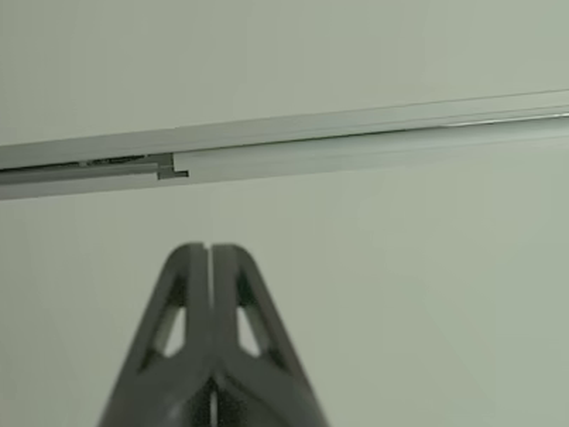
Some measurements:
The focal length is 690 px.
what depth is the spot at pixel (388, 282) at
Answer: Its depth is about 34.7 in.
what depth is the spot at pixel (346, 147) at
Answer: Its depth is about 30.8 in.
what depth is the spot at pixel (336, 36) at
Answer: Its depth is about 28.2 in.
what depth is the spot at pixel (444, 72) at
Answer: Its depth is about 29.8 in.
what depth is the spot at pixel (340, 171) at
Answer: Its depth is about 31.3 in.
